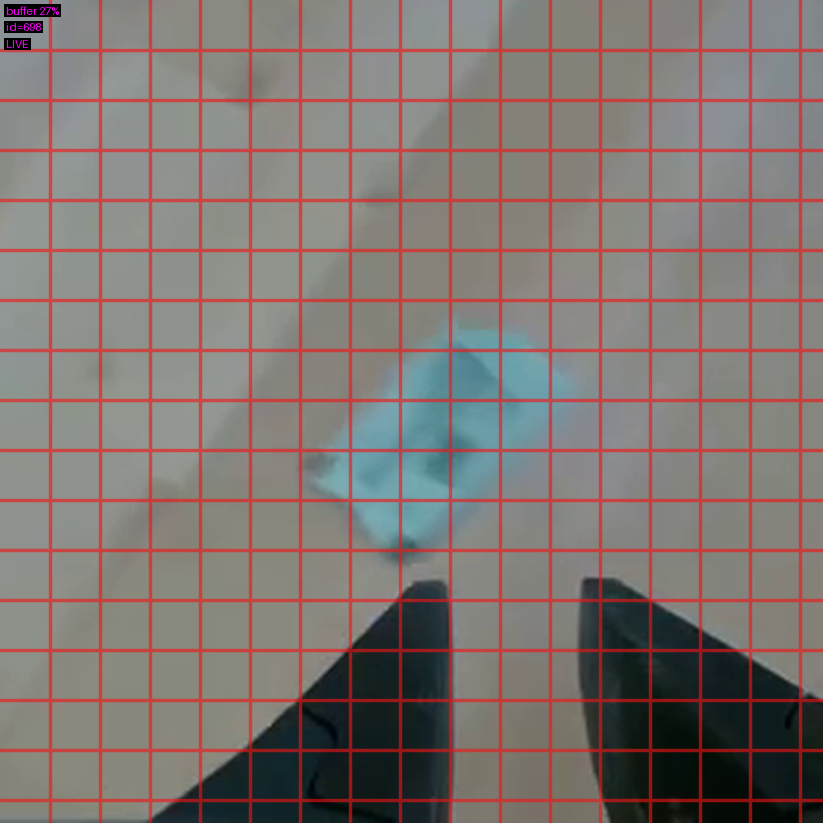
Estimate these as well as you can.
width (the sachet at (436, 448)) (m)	0.035
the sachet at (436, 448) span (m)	0.059
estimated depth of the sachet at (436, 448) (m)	0.226
